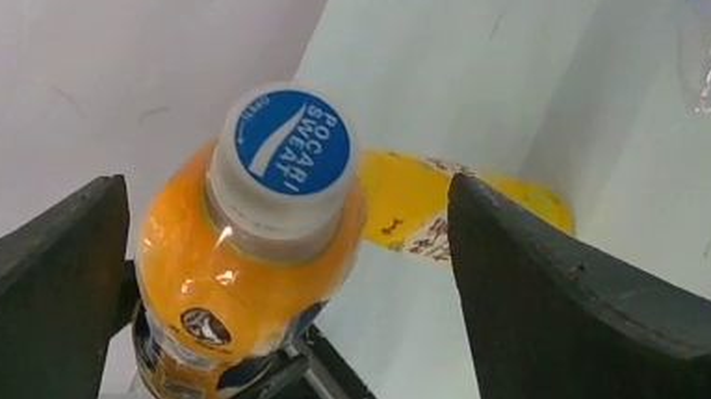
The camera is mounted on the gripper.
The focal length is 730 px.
If the orange bottle @ [232, 223] had to be moved to sit on the centre marker, should it go right or left?

right

If someone blew on the orange bottle @ [232, 223] from the side facing away from the middle of the photo, which way would it drift in the image, right or left?

right

